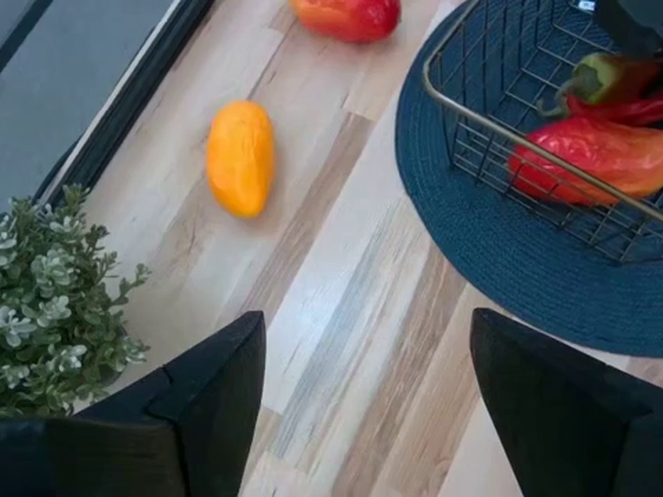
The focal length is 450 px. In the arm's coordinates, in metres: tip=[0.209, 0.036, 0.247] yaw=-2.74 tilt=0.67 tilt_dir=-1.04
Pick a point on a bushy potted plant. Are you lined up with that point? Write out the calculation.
Bushy potted plant: at (7, 344)
Spot straight below the gripper: (374, 376)
Offset right in the picture ≈ -0.185 m
Offset up in the picture ≈ 0.010 m
Picture right, in the arm's axes = (cos(yaw), sin(yaw)) = (cos(-2.74), sin(-2.74)) = (-0.920, -0.391)
Picture up, in the arm's axes = (-sin(yaw), cos(yaw)) = (0.391, -0.920)
Move = offset right × picture right + offset up × picture up = -0.185 × (-0.920, -0.391) + 0.010 × (0.391, -0.920) = (0.174, 0.063) m
New position = tip + move = (0.209, 0.036) + (0.174, 0.063) = (0.383, 0.099) m
Length of the move = √(0.174² + 0.063²) = 0.185 m
Lined up (within 0.02 m)? 0.185 ≥ 0.02, so no
